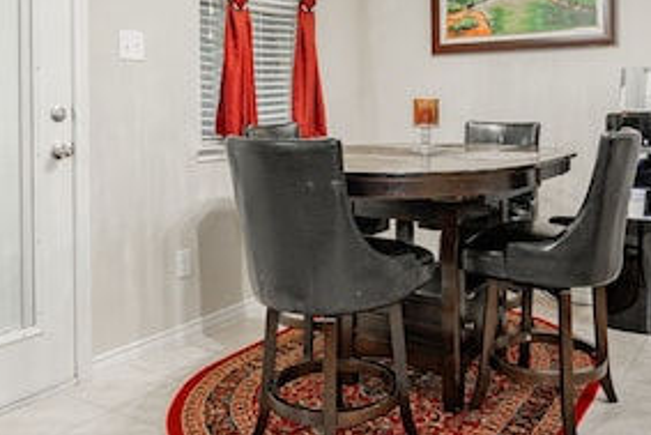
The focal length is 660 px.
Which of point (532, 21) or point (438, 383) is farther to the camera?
point (532, 21)

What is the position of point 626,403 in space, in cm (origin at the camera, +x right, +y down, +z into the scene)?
(110, 66, 243)

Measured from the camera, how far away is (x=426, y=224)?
245 centimetres

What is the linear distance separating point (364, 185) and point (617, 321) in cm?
186

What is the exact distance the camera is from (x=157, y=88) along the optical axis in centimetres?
301

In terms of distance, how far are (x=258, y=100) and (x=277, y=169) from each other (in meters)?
1.85

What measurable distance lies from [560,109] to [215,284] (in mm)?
2086

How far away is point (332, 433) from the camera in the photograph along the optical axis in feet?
6.61

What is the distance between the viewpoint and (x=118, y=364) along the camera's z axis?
3001 millimetres

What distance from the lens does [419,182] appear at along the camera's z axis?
1946mm

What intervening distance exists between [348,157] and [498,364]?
3.14ft

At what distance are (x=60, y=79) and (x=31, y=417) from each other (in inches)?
48.5

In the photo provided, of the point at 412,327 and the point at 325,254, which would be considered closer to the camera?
the point at 325,254

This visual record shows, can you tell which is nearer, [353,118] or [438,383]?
[438,383]

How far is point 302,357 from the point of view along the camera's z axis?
9.77ft

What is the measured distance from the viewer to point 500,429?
2.28 meters

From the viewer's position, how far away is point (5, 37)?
244 cm

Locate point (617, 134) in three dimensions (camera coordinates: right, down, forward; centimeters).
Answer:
(93, -26, 200)

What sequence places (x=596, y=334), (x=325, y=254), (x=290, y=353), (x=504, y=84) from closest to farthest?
(x=325, y=254)
(x=596, y=334)
(x=290, y=353)
(x=504, y=84)

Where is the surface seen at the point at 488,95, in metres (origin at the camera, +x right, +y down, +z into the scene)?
(0.98, -0.74, 3.81)

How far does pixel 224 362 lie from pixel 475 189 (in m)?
1.50

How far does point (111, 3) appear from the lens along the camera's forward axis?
2768 millimetres

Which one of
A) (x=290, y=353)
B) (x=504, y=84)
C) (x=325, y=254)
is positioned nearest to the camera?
(x=325, y=254)
